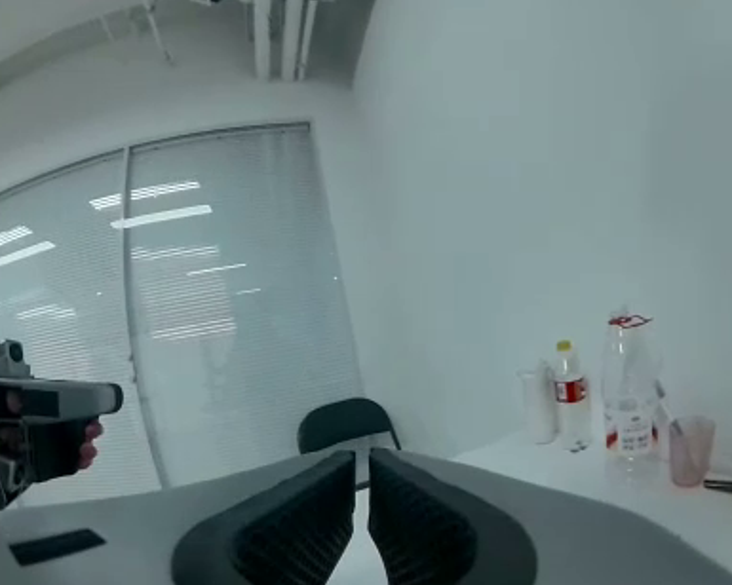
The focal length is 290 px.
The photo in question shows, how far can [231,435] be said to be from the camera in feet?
3.980

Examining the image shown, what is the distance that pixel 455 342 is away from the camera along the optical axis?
971 mm

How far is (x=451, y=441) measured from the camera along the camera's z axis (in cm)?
104.5

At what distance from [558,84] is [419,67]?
0.659 metres

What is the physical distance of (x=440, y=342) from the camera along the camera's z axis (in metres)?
1.072

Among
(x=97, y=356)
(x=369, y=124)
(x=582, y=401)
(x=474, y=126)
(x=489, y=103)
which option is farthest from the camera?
(x=369, y=124)

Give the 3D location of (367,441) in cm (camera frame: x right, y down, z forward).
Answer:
(1.0, 77.3, 137.5)

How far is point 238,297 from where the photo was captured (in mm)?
1348

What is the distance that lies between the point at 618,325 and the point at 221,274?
149.7cm

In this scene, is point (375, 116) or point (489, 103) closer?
point (489, 103)

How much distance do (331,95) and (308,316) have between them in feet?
4.730

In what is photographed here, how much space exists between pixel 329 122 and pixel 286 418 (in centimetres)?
172.3

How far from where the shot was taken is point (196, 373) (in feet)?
4.035

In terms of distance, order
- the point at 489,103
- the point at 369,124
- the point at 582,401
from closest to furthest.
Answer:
the point at 582,401 → the point at 489,103 → the point at 369,124

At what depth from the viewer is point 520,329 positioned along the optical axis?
2.219 feet

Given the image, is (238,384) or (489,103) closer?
(489,103)

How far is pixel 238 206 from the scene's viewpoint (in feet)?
4.702

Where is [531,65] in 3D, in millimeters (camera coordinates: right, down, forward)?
(363, -508, 496)

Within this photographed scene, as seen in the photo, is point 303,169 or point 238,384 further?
point 303,169

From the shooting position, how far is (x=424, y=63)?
886mm

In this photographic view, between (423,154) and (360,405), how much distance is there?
3.772ft

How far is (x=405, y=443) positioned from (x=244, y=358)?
94.3cm

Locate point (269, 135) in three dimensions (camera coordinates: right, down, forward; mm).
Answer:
(-569, -934, 1550)
